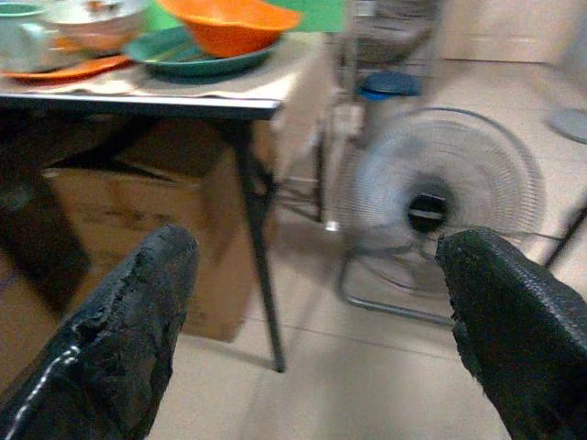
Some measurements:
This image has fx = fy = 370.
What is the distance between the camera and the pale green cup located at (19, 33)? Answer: 0.521 metres.
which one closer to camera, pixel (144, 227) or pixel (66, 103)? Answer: Pixel (66, 103).
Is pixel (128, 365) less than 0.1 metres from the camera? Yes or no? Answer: Yes.
